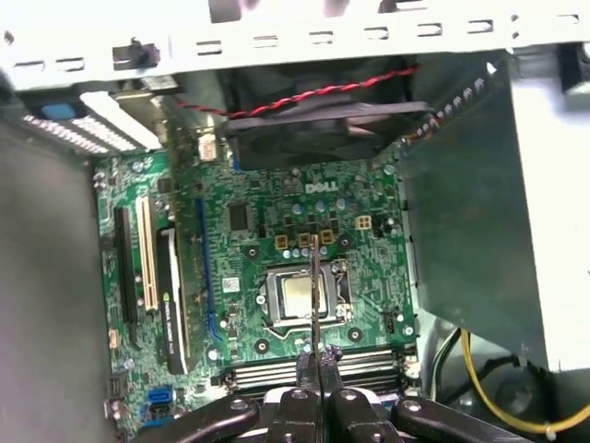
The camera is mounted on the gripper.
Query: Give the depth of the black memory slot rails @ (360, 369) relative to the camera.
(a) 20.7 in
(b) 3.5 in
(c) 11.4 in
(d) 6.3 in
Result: (c) 11.4 in
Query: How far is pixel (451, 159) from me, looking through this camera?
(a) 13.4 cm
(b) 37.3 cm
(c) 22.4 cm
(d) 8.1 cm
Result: (c) 22.4 cm
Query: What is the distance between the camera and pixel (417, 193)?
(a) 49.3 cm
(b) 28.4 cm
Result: (b) 28.4 cm
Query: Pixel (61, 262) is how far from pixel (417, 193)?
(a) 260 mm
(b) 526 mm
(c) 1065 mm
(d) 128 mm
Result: (a) 260 mm
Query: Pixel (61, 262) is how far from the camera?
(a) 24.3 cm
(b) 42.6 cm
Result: (a) 24.3 cm
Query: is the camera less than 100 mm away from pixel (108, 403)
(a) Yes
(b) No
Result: (b) No
